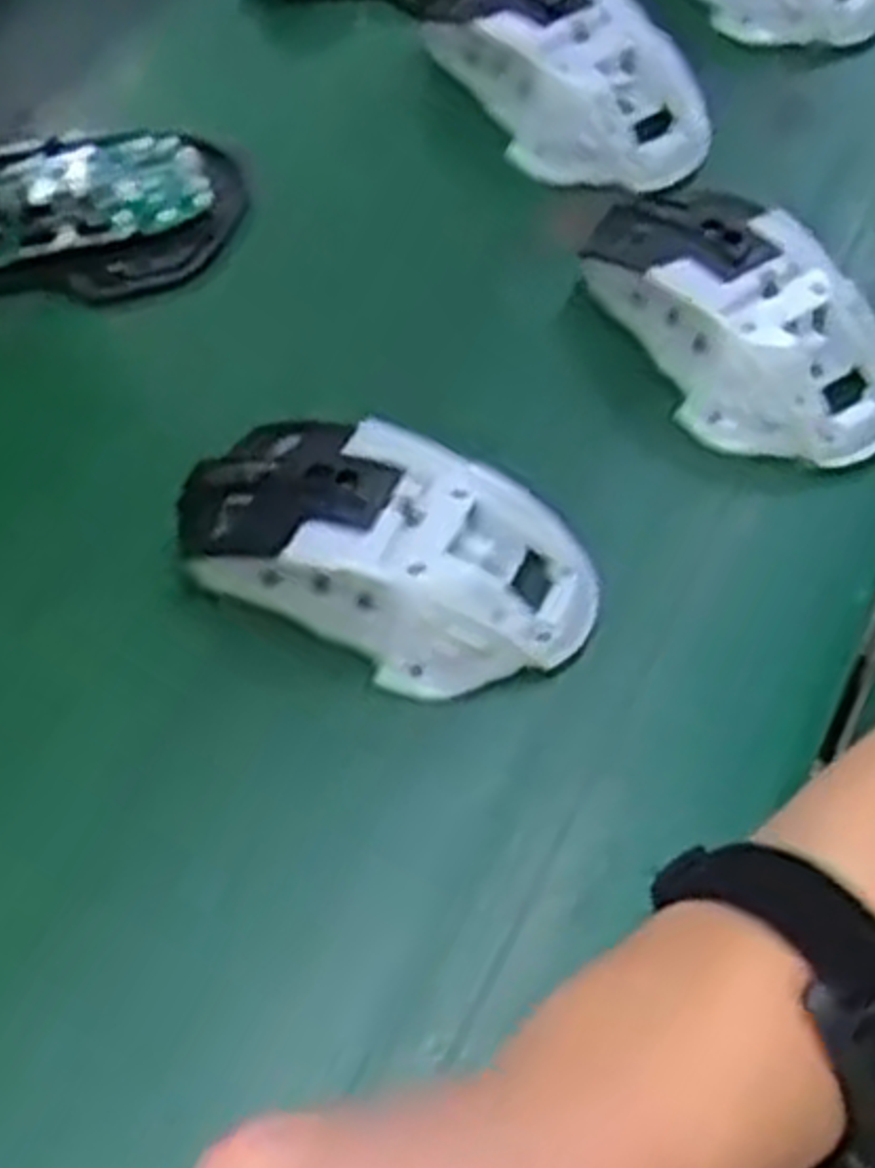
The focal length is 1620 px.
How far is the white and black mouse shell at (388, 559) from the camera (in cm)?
44.6
